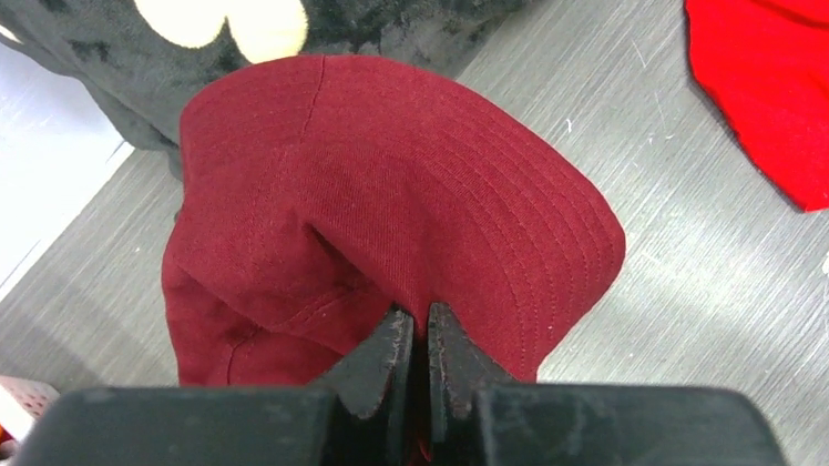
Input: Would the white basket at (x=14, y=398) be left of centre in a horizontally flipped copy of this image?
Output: no
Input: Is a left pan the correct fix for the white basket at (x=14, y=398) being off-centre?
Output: yes
